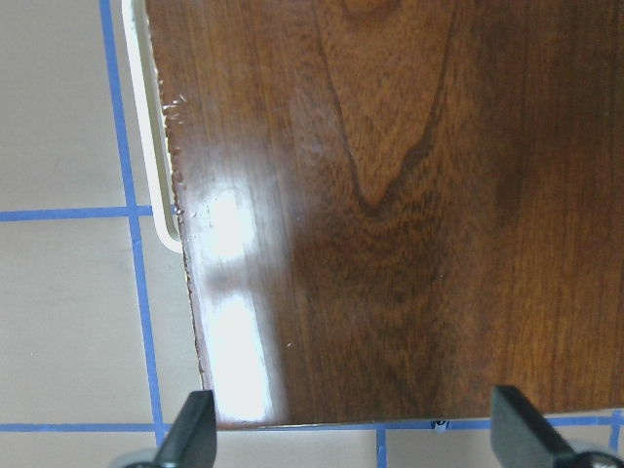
<question>Please tell me whether the white handle at (147, 118) or point (540, 237) is farther from the camera.</question>
<answer>The white handle at (147, 118)</answer>
<question>What is the distance between the camera and point (438, 30)?</question>
<answer>0.207 m</answer>
<question>How much distance separates the camera from point (333, 299)?</question>
<answer>0.235 m</answer>
<question>How far is point (336, 67) from the white handle at (147, 118)?</question>
<answer>0.130 m</answer>
